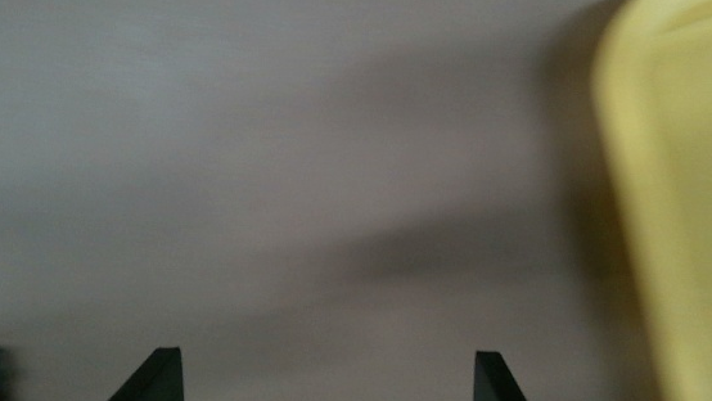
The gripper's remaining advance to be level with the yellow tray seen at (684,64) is 5.8 centimetres.
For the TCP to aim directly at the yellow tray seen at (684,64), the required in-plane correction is 14.8 centimetres right and 10.4 centimetres up.
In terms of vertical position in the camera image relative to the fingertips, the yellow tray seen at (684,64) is further up.
